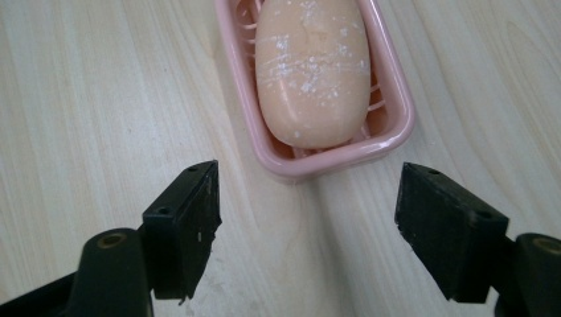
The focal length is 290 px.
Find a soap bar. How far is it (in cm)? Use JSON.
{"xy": [312, 54], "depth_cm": 13.3}
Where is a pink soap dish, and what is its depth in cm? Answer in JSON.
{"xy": [293, 163], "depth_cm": 13.7}
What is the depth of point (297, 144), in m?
0.139
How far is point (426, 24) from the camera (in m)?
0.179
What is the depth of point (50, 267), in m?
0.173
